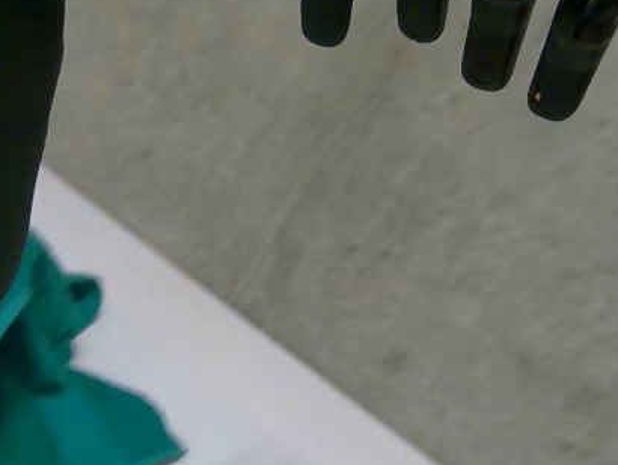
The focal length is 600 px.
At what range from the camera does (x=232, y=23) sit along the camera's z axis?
73.3 centimetres

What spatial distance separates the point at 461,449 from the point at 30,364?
459 mm

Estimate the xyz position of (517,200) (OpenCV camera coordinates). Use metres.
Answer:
(0.219, -0.034, 0.626)

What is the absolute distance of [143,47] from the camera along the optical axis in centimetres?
77.9

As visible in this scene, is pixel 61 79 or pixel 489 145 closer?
pixel 489 145

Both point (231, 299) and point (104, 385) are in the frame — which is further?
point (231, 299)

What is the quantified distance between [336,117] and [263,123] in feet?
0.31

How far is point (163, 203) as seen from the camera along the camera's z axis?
781 millimetres

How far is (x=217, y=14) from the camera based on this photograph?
739 mm

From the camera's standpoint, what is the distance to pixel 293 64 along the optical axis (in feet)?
2.32

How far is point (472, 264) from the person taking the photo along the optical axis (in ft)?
2.12

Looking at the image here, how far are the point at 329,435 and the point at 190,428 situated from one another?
165 millimetres

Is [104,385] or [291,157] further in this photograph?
[291,157]

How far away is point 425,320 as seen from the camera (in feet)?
2.19

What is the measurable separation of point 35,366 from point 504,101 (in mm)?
512

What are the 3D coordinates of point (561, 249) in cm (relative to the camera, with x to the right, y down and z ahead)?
(26.1, 1.8, 61.3)

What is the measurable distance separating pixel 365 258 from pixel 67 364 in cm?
34.1

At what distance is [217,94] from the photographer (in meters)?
0.74

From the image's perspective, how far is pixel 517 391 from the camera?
0.64 m

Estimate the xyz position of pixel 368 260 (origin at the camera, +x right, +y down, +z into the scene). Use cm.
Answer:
(6.9, 3.2, 68.7)

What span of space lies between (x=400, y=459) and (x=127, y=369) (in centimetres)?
30.8
